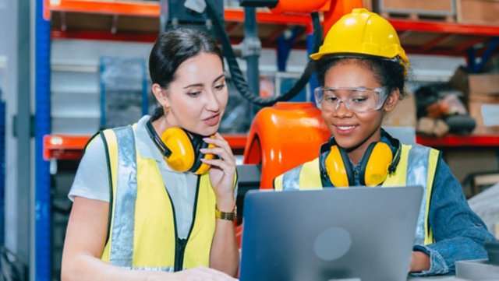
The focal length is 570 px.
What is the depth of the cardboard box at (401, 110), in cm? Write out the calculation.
Opposite edges: (409, 92), (409, 126)
True size ≈ 24.4 cm
Apparent size = 126 − 92 = 34 px
Depth = focal length × true size / apparent size = 570 × 24.4 / 34 = 409.1 cm
